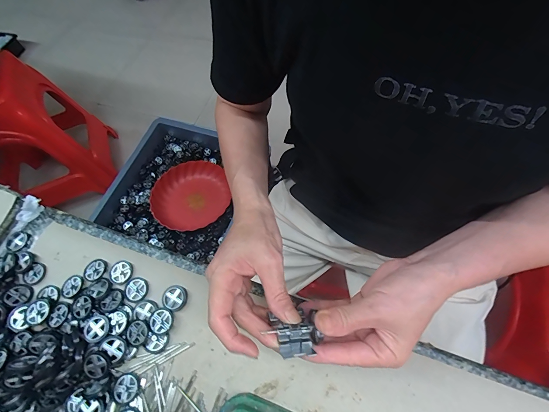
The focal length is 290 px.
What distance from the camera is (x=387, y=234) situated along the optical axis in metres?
0.40

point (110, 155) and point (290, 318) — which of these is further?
point (110, 155)

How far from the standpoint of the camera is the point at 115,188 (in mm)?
854

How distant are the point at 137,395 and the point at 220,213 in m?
0.57

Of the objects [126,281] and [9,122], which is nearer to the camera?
[126,281]

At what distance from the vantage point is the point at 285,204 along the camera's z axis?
522mm

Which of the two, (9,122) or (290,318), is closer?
(290,318)

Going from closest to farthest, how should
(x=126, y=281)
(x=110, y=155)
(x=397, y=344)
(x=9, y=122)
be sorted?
1. (x=397, y=344)
2. (x=126, y=281)
3. (x=9, y=122)
4. (x=110, y=155)

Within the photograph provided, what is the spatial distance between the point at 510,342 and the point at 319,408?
0.48 meters

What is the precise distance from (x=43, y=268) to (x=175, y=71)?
163.4 cm

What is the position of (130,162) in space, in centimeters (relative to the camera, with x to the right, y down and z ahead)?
(-43.6, -13.3, 87.6)

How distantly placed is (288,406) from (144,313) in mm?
178

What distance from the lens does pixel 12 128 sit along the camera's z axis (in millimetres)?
888

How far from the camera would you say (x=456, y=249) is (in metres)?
0.26

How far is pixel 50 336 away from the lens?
30.5cm

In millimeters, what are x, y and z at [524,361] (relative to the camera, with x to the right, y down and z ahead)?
(436, 272, 506)

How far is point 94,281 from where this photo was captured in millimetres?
341

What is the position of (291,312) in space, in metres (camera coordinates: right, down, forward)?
(0.014, 0.088, 0.238)

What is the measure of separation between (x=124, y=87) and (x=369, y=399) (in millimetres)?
1724

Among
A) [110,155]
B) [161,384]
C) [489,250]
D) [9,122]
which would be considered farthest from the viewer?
[110,155]

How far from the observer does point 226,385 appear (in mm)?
286

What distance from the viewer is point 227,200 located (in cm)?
87.0

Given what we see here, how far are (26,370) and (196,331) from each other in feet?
0.56
